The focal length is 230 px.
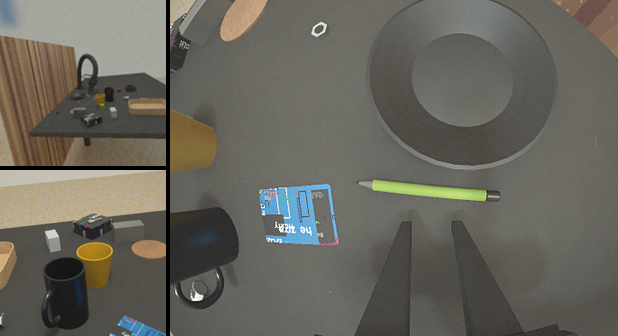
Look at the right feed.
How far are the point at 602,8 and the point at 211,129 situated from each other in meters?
0.568

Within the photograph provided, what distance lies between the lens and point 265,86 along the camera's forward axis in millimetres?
209

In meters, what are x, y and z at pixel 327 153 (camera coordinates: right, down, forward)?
(-0.058, -0.012, 0.194)

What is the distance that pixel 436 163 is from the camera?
0.154 meters

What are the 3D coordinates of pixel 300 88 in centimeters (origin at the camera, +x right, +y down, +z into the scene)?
(-9.2, -7.5, 20.0)

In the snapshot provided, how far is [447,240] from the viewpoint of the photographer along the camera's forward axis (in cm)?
17.5

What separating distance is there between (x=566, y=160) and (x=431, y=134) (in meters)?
0.120

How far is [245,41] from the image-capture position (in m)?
0.220

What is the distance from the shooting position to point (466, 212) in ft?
0.564

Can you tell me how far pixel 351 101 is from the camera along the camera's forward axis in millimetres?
190

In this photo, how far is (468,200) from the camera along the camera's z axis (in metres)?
0.172

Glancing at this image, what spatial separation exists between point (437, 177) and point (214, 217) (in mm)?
239

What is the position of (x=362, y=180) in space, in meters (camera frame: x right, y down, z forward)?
(-0.026, 0.010, 0.187)

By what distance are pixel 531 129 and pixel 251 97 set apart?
0.892 ft

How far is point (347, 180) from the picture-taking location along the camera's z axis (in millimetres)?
190

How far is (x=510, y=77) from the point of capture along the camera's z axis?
0.161 metres

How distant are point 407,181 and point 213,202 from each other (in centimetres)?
24.4

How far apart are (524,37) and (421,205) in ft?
0.541
